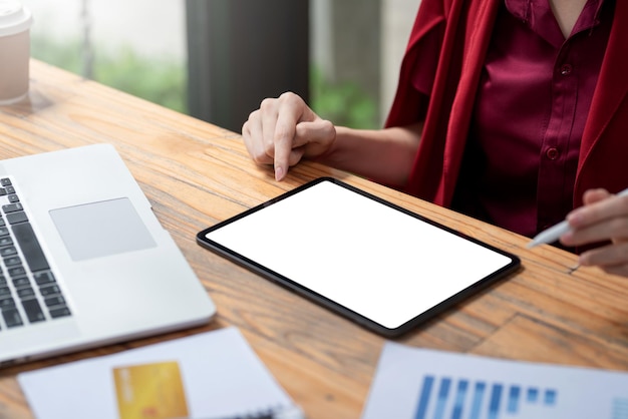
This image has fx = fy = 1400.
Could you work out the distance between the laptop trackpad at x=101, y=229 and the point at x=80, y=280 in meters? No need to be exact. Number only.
0.1
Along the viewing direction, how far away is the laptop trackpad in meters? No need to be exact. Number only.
1.3
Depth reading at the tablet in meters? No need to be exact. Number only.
1.3
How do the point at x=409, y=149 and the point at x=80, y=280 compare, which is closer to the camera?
point at x=80, y=280
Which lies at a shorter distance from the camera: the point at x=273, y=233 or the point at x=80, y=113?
point at x=273, y=233
